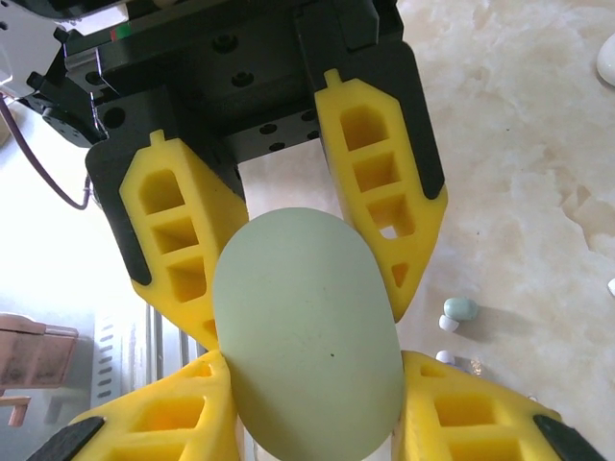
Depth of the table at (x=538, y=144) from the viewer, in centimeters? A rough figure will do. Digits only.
28
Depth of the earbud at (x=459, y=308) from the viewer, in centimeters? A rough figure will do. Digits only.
25
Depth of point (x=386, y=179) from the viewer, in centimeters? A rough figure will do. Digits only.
10
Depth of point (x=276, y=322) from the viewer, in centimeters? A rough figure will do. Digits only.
8
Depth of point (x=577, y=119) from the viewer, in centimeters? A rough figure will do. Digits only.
27
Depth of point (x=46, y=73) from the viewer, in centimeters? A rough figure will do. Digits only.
31
